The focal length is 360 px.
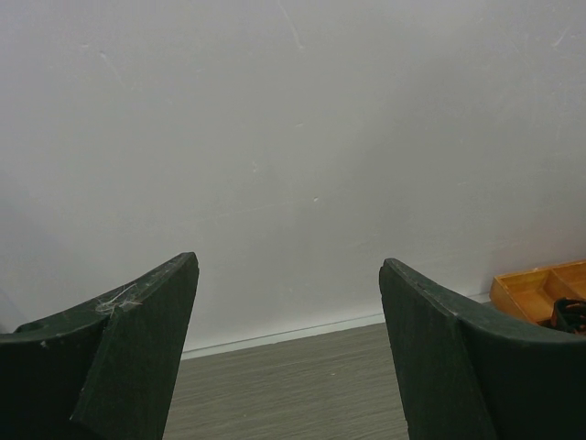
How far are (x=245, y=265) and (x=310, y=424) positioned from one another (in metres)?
0.224

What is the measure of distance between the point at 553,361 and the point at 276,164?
0.387m

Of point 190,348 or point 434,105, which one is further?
point 190,348

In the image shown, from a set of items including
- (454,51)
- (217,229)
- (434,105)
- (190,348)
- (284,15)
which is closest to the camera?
(284,15)

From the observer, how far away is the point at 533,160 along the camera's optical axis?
465 millimetres

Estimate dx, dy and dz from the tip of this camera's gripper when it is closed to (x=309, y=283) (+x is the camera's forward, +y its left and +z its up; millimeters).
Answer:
(390, -27, -76)

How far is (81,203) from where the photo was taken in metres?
0.421

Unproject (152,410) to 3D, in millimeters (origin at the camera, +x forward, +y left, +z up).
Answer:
(103, 41, -55)

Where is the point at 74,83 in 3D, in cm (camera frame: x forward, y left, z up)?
(34.8, 21.5, 13.5)

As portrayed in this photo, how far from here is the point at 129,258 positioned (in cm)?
47.2

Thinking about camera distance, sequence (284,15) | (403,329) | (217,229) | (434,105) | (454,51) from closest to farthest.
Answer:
(403,329), (284,15), (454,51), (434,105), (217,229)

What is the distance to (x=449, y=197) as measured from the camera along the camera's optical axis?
1.582 ft

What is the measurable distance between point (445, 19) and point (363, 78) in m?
0.096

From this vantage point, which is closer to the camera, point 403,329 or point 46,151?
point 403,329

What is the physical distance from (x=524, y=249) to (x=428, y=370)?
56.2 centimetres

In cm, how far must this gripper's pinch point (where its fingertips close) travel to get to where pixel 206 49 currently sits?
28.2

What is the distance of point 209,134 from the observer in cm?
39.4

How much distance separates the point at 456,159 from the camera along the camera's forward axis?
0.450 m

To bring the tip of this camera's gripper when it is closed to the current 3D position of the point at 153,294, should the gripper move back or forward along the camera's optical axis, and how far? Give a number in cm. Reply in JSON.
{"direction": "back", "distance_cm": 4.6}

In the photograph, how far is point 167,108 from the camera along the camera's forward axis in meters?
0.373

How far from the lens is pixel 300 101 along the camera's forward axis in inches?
15.19

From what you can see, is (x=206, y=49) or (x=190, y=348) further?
(x=190, y=348)

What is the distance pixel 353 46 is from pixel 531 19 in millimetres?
188

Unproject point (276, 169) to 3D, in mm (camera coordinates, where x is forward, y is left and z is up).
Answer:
(427, 20, 62)

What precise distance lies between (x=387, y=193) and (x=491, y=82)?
170 millimetres

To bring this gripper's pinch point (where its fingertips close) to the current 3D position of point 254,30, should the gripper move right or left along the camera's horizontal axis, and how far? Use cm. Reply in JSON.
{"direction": "left", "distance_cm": 3.5}

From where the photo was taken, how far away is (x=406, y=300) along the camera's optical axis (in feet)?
0.376
